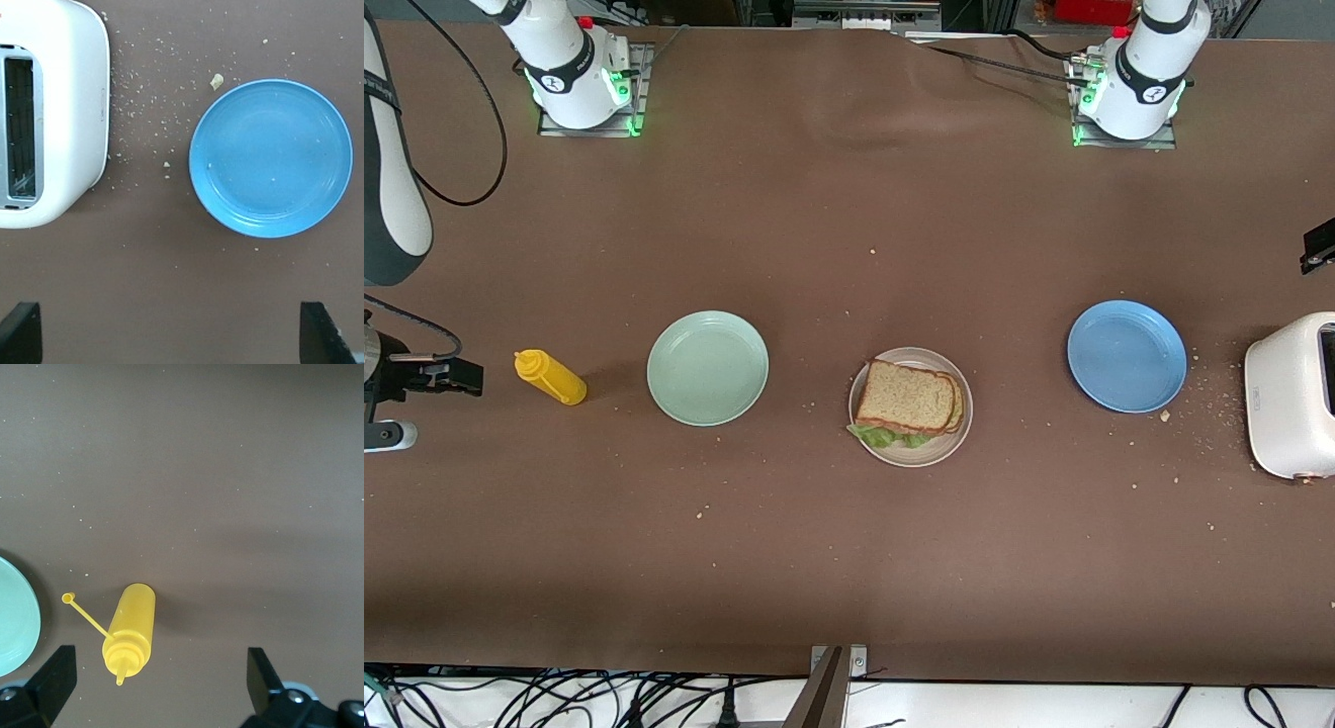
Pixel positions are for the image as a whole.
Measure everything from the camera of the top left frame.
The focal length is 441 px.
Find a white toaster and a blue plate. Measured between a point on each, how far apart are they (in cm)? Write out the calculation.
White toaster: at (19, 103), depth ~ 41.2 cm
Blue plate: at (271, 157), depth ~ 55.2 cm
Offset in the image plane ~ 26.5 cm
Depth offset = 55.2 - 41.2 = 14.0 cm
Total distance = sqrt(offset in the image plane**2 + depth offset**2) = sqrt(26.5**2 + 14.0**2) = 30.0 cm
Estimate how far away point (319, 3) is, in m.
0.519
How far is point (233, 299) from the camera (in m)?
0.598
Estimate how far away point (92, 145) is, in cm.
47.2
